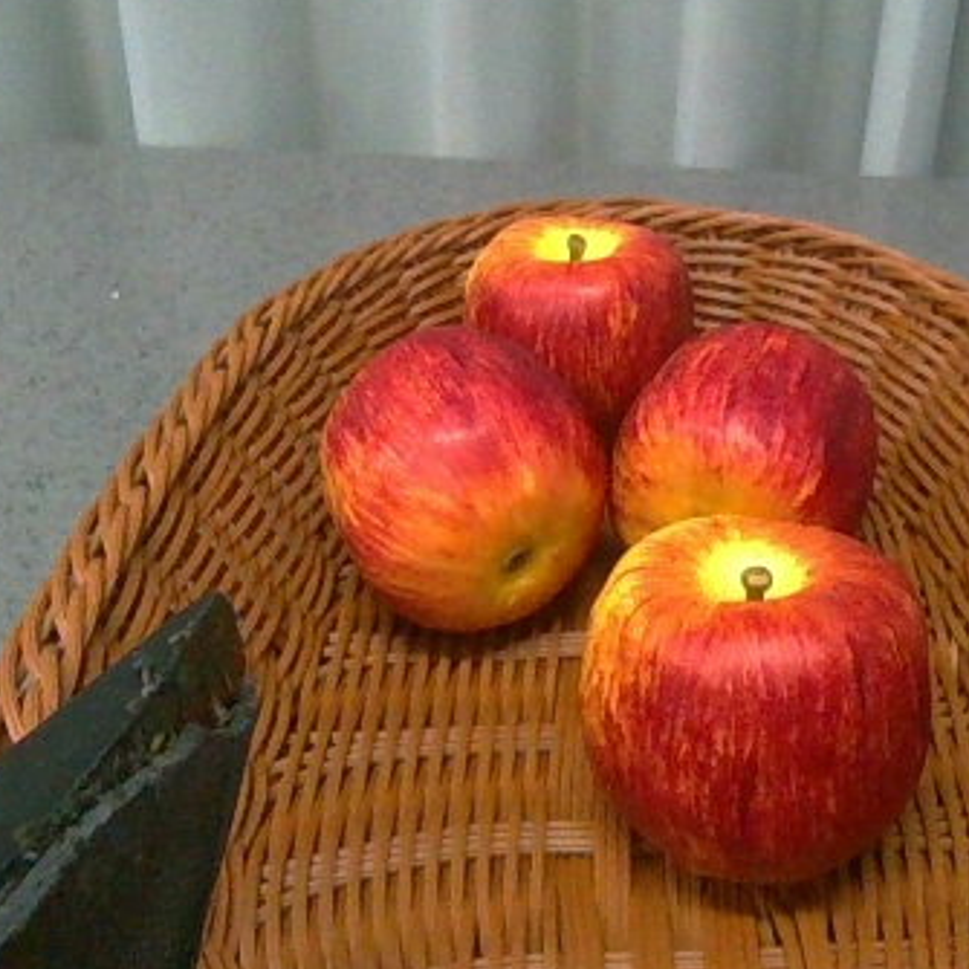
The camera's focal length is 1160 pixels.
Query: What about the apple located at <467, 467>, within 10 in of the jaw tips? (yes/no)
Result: Yes.
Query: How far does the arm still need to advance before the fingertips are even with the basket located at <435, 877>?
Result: Roughly 2.9 in.
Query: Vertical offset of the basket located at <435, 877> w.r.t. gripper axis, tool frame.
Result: 5.6 in down.
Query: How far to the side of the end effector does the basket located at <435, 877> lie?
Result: 1.8 in to the left.
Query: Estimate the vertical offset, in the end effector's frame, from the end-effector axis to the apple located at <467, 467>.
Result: 3.3 in down.
